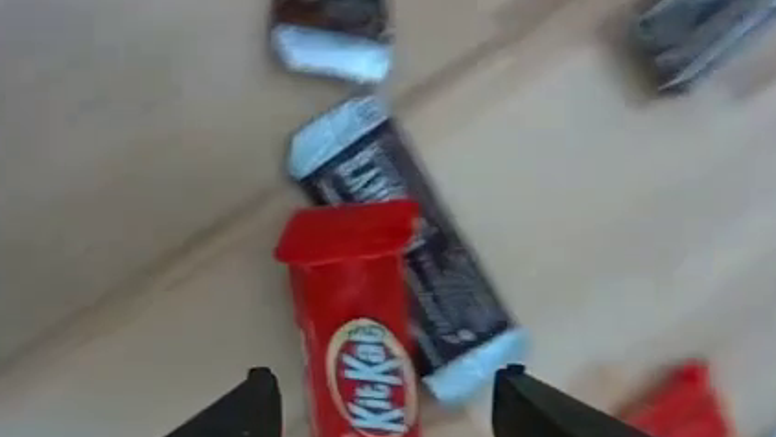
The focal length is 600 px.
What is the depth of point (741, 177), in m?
0.195
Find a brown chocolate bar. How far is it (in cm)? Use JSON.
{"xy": [332, 32], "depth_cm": 15.4}
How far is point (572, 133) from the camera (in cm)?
17.9
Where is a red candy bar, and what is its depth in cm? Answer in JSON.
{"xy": [343, 240], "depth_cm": 15.2}
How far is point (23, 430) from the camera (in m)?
0.156
